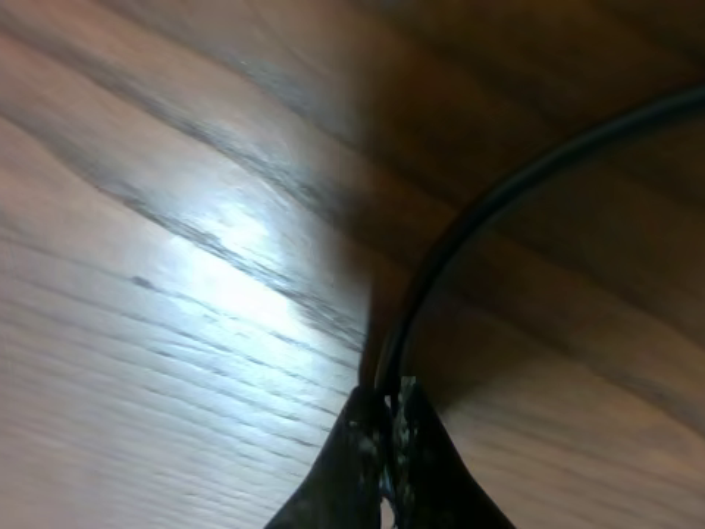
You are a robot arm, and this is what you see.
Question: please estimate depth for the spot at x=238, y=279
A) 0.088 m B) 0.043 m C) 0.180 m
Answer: A

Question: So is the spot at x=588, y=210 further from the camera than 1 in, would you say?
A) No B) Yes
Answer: B

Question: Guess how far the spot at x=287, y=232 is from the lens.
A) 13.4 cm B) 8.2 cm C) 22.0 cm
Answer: B

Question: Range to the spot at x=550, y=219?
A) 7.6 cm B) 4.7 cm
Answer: A

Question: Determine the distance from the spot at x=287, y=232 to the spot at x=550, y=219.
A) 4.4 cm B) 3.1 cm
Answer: A

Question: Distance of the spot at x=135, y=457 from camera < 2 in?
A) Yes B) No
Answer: B

